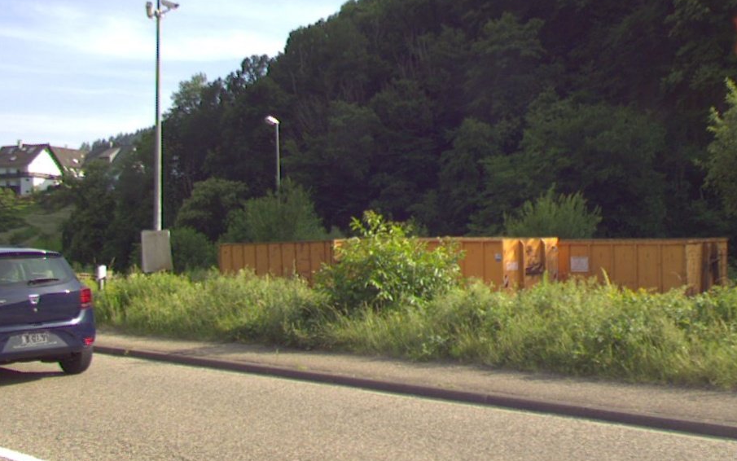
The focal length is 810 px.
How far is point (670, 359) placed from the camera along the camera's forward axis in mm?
7748

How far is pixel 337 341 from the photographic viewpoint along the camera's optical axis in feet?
34.7

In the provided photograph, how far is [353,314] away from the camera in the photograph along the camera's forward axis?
1107 centimetres

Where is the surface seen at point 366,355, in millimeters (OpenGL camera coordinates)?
(-18, -1501, -10029)

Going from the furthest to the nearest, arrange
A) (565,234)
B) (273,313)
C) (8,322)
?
(565,234)
(273,313)
(8,322)

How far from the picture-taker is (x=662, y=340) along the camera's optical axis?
806 centimetres

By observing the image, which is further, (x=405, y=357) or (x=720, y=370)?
(x=405, y=357)

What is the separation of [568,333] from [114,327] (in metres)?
4.76

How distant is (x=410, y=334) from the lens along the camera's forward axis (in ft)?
33.2

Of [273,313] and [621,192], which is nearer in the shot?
[273,313]

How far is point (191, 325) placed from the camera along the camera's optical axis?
41.7 feet

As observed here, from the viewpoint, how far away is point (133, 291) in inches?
343

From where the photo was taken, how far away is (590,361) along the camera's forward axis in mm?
8173

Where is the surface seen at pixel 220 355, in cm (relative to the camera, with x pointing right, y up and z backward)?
(-183, -152, -1024)

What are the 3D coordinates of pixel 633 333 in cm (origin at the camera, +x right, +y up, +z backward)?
(272, -102, -815)

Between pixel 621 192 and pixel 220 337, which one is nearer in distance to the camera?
pixel 220 337

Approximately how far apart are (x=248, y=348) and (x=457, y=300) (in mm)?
3088

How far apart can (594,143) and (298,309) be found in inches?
2774

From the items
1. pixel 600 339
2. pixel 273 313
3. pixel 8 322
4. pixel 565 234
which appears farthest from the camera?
pixel 565 234

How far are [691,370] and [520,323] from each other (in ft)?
7.39

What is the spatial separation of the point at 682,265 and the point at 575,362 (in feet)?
46.8

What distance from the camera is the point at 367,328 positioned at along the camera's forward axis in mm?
10499

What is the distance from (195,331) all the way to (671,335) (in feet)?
24.1
